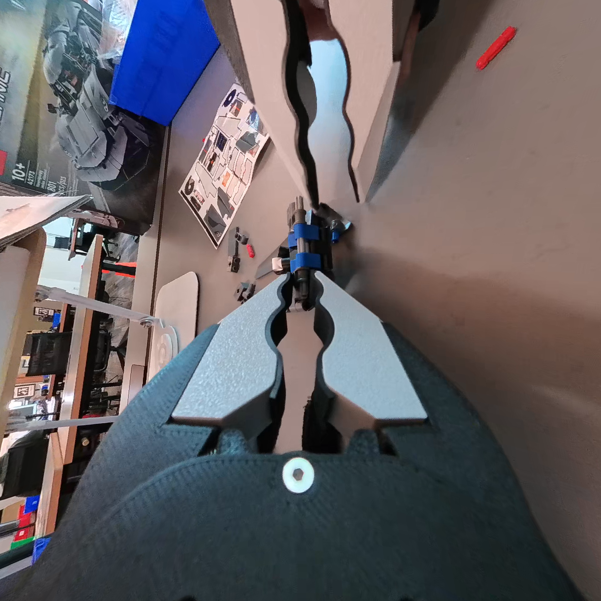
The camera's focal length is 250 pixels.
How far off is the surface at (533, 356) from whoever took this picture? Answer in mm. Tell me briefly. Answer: In camera coordinates, the surface at (533, 356) has a depth of 97 mm.
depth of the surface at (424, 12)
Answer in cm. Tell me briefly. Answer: The surface at (424, 12) appears at a camera distance of 12.4 cm.
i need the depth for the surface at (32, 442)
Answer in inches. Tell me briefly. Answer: In camera coordinates, the surface at (32, 442) has a depth of 91.7 in.
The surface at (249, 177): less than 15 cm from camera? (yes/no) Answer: no
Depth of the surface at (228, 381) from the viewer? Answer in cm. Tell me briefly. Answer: From the viewpoint of this photo, the surface at (228, 381) is 7.2 cm away.
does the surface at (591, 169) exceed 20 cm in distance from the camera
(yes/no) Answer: no
